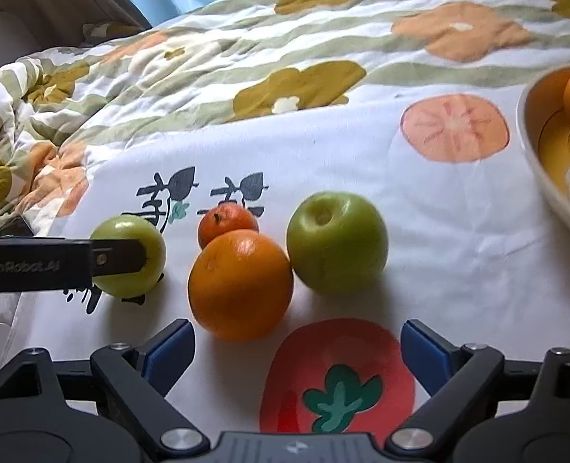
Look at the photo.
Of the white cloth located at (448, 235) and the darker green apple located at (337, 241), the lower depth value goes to the darker green apple.
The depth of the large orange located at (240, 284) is 18.8 cm.
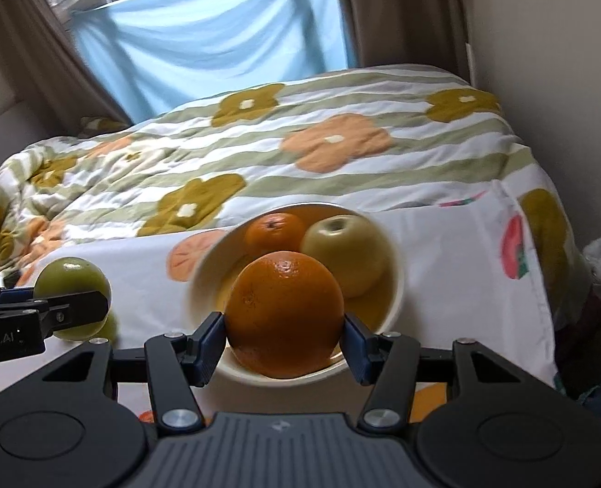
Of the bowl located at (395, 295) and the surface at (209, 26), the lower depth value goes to the bowl located at (395, 295).
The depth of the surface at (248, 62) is 143.9 cm.
